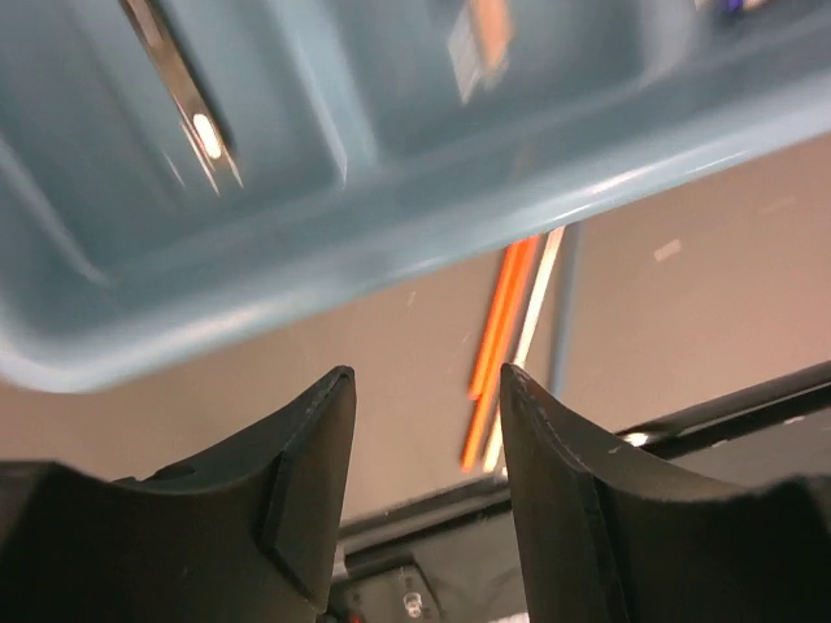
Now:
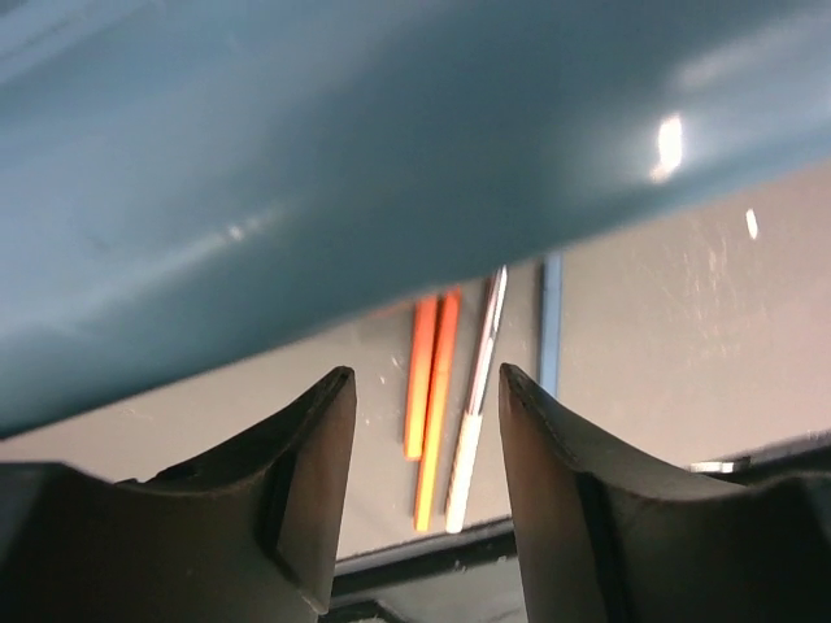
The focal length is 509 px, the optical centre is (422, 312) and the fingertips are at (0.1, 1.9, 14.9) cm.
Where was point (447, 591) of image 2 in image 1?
[472, 542]
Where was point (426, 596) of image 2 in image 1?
[454, 548]
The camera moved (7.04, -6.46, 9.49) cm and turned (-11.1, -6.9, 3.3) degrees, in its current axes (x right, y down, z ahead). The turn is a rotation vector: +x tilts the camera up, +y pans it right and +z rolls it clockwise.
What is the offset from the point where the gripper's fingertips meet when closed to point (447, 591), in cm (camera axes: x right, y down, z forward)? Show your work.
Same point in image 1: (472, 542)
Lens distortion: small
With the camera's turn undone = (472, 542) rotated by (11.1, 6.9, -3.3) degrees = (540, 430)
Parallax in y = 430 − 591 = -161 px
Pixels from centre = 430 − 312 = 118 px
Depth = (focal length × move down − pixels from centre × move ahead) ÷ parallax = (509 × (-6.46) − 118 × 9.49) ÷ (-161) = (-3288.14 − 1119.82) ÷ (-161) = -4407.96 ÷ (-161) = 27.4 cm
Right of the camera ≈ 1.4 cm
Down from the camera ≈ 15.2 cm
Offset = (right, down, depth) − fingertips = (1.4, 15.2, 27.4) − (0.1, 1.9, 14.9) = (1.3, 13.3, 12.5) cm
Would the fingertips close on that exact spot? no
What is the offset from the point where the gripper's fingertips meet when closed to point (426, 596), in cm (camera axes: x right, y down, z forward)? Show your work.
Same point in image 1: (454, 548)
Lens distortion: small
With the camera's turn undone = (454, 548) rotated by (11.1, 6.9, -3.3) degrees = (522, 436)
Parallax in y = 436 − 596 = -160 px
Pixels from centre = 436 − 312 = 124 px
Depth = (focal length × move down − pixels from centre × move ahead) ÷ parallax = (509 × (-6.46) − 124 × 9.49) ÷ (-160) = (-3288.14 − 1176.76) ÷ (-160) = -4464.9 ÷ (-160) = 27.9 cm
Right of the camera = (x − centre x) × depth ÷ focal length = (426 − 422) × 27.9 ÷ 509 = 0.2 cm
Down from the camera = (y − centre y) × depth ÷ focal length = (596 − 312) × 27.9 ÷ 509 = 15.6 cm
Offset = (right, down, depth) − fingertips = (0.2, 15.6, 27.9) − (0.1, 1.9, 14.9) = (0.1, 13.7, 13.0) cm
Would the fingertips close on that exact spot? no
